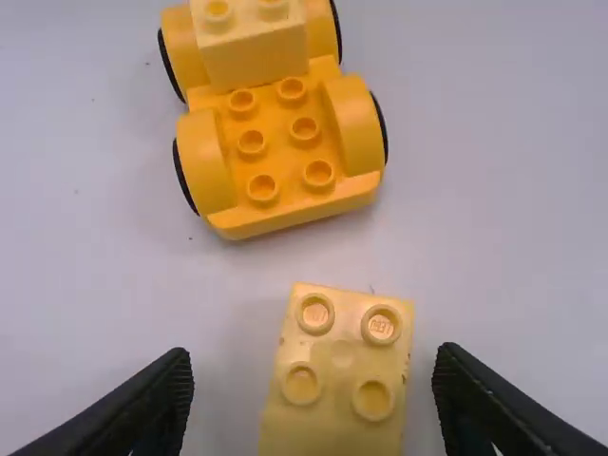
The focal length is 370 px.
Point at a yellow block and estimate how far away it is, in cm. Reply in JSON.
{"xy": [344, 356], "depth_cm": 8.9}
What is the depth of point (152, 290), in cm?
11.8
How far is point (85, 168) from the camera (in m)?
0.137
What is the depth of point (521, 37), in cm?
15.1
